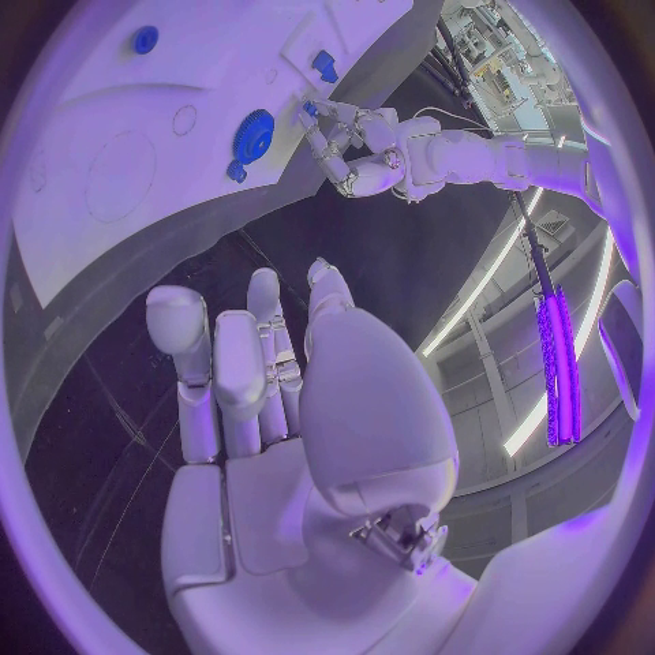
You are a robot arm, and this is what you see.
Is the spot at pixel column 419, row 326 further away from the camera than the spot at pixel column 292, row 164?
yes
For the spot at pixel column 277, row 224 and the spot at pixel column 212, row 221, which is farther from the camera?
The spot at pixel column 277, row 224 sits farther back.
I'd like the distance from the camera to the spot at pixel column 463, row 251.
The spot at pixel column 463, row 251 sits about 76.2 centimeters away.
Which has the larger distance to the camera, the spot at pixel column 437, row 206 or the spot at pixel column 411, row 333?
Probably the spot at pixel column 411, row 333.
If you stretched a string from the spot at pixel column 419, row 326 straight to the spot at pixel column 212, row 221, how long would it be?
My estimate is 110.2 centimeters.
